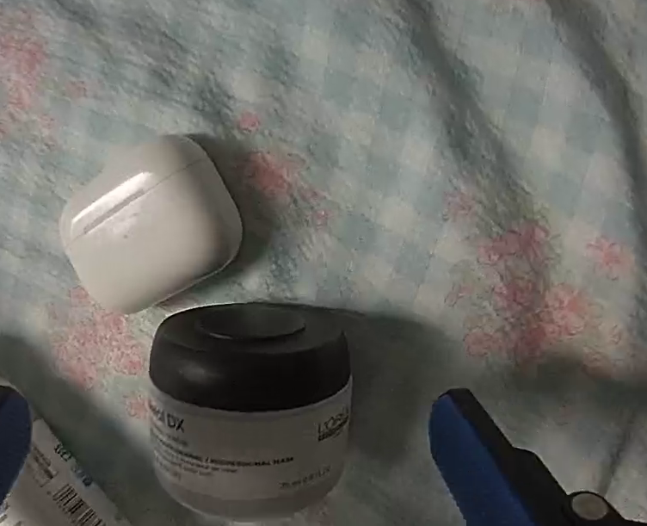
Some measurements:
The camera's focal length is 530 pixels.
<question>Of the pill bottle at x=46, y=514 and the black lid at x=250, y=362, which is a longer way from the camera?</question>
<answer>pill bottle</answer>
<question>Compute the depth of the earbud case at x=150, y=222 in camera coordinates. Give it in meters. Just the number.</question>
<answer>0.143</answer>
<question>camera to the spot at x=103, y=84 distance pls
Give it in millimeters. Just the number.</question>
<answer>154</answer>
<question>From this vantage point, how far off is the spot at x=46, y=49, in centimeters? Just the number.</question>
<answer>15.4</answer>
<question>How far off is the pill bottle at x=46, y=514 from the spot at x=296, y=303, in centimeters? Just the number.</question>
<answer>11.8</answer>
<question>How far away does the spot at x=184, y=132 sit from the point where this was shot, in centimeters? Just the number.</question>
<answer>15.2</answer>
